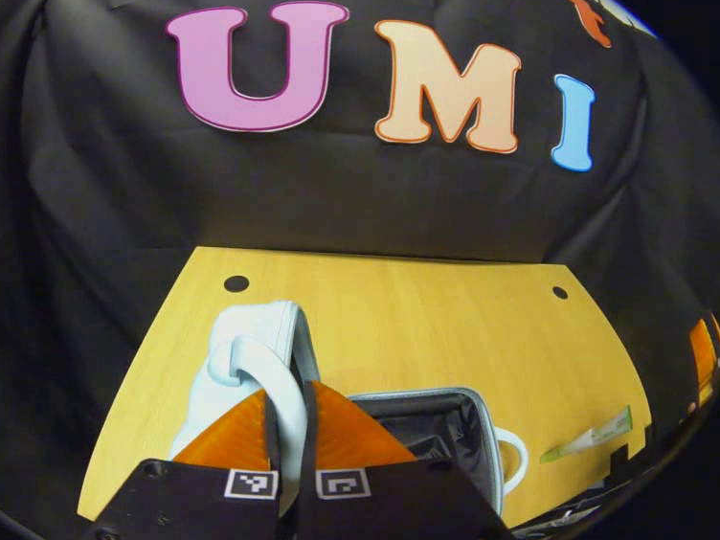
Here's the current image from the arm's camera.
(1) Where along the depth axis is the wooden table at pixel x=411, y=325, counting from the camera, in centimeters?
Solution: 58.2
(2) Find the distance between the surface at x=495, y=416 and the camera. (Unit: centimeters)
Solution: 43.5
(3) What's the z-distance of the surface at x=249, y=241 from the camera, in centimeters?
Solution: 67.1
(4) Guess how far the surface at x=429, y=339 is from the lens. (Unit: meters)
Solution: 0.559
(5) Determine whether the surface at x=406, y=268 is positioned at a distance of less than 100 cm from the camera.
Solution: Yes.
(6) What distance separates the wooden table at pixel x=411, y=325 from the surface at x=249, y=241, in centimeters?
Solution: 41.5
